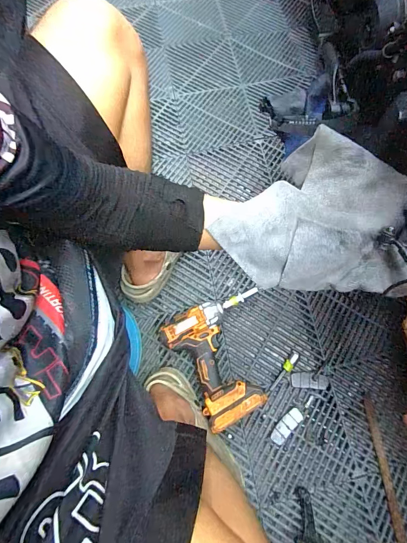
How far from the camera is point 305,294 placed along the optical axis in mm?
682

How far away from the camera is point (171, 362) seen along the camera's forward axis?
0.69 metres

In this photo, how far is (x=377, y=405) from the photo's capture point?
24.35 inches

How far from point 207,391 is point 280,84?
2.585 feet

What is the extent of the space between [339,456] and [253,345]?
26.0 cm

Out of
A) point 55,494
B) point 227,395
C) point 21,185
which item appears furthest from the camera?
point 227,395

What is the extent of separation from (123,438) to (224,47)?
3.269ft

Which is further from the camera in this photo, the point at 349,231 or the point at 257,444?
the point at 257,444

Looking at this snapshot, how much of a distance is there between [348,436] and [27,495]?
536 mm

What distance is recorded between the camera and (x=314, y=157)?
406 mm

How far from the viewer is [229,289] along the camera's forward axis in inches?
28.22

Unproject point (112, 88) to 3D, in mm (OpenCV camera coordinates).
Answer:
(-125, -264, 455)

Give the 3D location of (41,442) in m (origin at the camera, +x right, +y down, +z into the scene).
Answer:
(-0.112, 0.121, 0.267)

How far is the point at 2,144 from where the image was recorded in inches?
10.06

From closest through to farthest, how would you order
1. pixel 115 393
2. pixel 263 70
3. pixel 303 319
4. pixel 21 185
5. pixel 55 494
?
1. pixel 21 185
2. pixel 55 494
3. pixel 115 393
4. pixel 303 319
5. pixel 263 70

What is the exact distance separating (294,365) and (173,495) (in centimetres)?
37.3

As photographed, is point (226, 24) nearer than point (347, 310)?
No

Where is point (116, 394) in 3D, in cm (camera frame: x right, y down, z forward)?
(-9.1, 13.5, 39.6)

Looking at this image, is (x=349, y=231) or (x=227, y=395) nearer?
(x=349, y=231)

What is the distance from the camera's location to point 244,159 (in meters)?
0.78

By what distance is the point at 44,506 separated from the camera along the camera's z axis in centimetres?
32.5

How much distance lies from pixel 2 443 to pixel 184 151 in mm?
709

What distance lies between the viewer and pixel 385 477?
0.59 metres
